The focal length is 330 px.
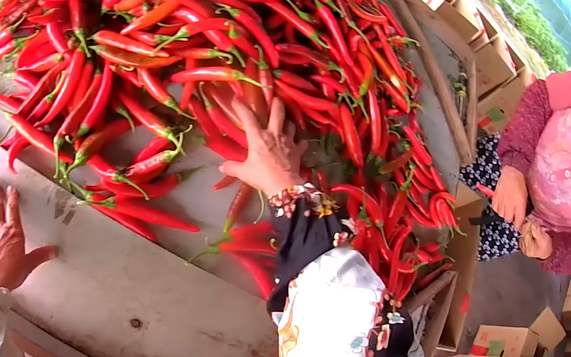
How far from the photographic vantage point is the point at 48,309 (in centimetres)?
31.3

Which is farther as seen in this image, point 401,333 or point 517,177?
point 517,177

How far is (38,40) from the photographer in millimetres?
350

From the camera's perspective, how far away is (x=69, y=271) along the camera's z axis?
342 mm

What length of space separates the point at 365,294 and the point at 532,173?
612 mm

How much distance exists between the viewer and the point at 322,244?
1.138 ft

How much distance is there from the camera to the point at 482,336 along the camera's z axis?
1.45 metres

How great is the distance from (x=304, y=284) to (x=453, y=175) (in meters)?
0.62

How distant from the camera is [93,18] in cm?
39.6

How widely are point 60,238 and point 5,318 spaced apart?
157 mm

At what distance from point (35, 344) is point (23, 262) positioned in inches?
5.09

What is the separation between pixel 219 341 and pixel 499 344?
1.71 meters

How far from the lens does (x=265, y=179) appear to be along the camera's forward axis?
414 millimetres

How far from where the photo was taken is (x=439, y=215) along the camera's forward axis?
66.9 centimetres

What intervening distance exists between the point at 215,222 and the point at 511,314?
217.1 cm

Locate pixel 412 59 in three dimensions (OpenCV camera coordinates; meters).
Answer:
(0.353, -0.316, 0.790)

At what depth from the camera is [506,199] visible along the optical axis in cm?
58.8

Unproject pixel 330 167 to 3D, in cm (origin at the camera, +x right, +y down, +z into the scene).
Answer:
(8.0, -1.9, 57.2)

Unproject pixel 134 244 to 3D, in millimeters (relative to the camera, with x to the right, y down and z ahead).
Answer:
(-199, 90, 395)
